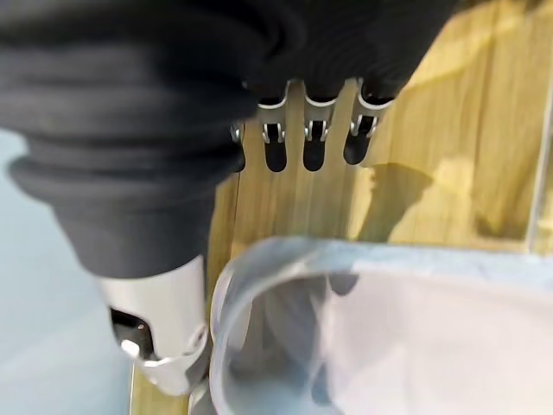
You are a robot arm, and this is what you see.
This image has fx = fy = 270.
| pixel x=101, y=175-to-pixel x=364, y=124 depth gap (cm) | 8.0 |
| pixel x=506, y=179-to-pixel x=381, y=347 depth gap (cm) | 2.6 |
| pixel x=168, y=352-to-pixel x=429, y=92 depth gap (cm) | 6.4 |
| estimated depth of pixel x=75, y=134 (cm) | 4.3 |
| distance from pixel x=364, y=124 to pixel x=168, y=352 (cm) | 12.0 |
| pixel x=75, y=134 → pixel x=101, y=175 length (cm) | 0.7 |
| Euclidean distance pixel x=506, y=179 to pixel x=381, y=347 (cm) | 11.2 |
